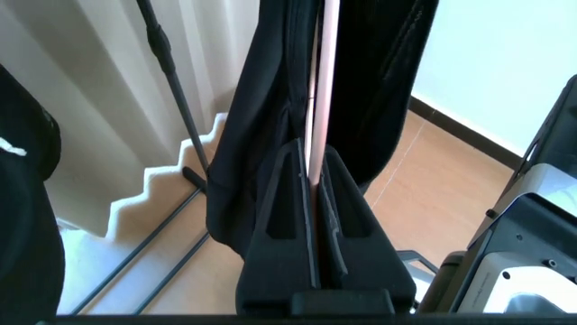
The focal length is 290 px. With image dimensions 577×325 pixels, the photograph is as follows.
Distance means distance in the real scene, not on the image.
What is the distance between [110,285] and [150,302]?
0.550 ft

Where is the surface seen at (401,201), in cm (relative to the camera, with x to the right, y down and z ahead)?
(51.1, 17.0, 128.2)

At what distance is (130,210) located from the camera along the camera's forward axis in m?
1.202

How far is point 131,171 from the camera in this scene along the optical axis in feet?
3.698

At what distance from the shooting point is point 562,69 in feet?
3.337

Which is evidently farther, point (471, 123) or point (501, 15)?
point (471, 123)

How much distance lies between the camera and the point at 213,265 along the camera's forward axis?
3.654 feet

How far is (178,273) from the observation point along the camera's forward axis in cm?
109.5

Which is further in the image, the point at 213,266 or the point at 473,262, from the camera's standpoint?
the point at 213,266

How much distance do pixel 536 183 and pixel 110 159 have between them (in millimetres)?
1118

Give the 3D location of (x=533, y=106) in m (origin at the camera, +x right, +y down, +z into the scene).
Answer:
(0.988, -0.226, 1.152)

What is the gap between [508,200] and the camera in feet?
1.153

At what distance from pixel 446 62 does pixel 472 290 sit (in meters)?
1.230

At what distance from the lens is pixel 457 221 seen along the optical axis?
1.244 metres

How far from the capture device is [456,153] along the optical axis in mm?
1418

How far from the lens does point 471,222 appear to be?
4.079 feet

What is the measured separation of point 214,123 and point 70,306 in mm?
870

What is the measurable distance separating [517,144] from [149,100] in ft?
5.015

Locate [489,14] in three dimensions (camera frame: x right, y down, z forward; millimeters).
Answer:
(740, -536, 1051)

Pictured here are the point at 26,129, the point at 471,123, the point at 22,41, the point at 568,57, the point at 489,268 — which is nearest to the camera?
the point at 489,268

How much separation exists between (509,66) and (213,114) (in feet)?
3.906

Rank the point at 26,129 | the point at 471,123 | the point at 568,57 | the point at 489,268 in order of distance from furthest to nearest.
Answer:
the point at 471,123 → the point at 568,57 → the point at 26,129 → the point at 489,268

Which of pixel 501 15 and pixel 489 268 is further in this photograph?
pixel 501 15
